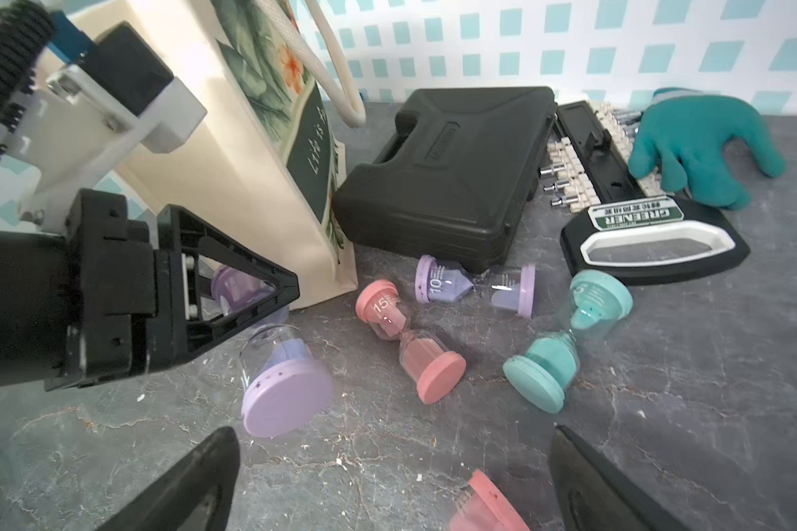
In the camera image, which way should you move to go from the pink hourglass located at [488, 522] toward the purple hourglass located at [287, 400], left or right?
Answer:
left
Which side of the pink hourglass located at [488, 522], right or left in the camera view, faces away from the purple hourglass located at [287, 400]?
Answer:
right
